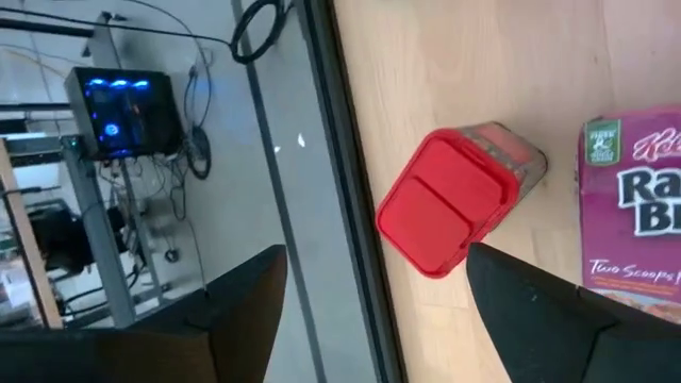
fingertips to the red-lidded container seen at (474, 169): 6.6 centimeters
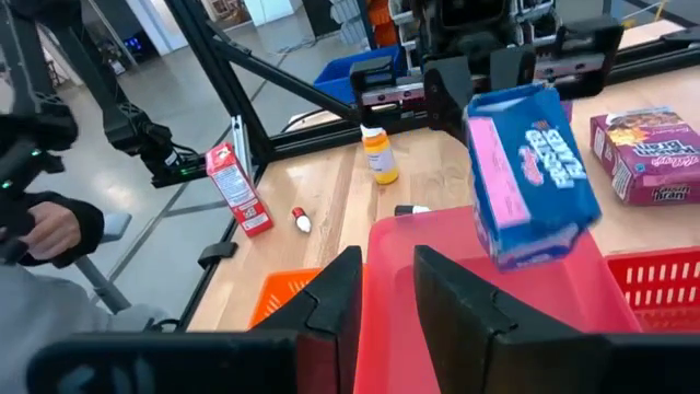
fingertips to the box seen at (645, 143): 38.8 centimeters
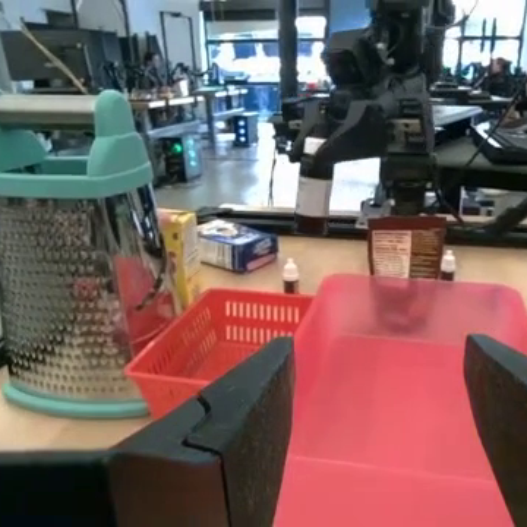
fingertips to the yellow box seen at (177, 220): 39.8 centimeters
